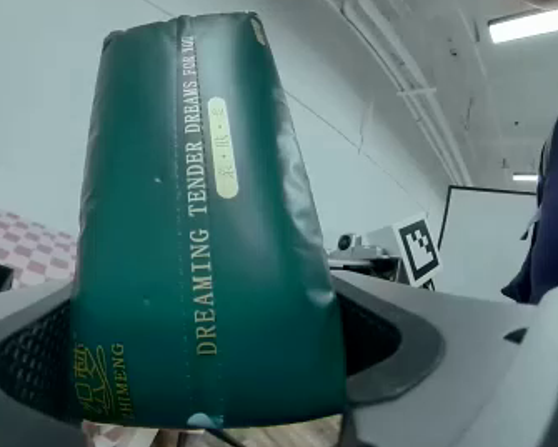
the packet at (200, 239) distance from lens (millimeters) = 73
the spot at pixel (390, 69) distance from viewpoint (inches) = 79.1
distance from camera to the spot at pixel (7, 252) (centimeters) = 54.0
